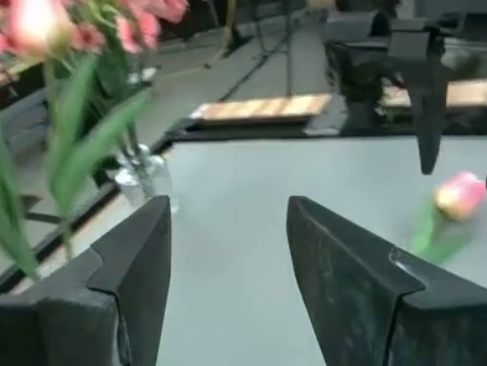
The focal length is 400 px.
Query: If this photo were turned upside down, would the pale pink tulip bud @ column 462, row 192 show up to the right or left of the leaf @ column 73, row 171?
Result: left
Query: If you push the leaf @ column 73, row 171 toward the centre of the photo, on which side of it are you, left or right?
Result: left
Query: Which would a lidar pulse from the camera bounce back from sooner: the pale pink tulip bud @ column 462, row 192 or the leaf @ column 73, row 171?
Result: the leaf
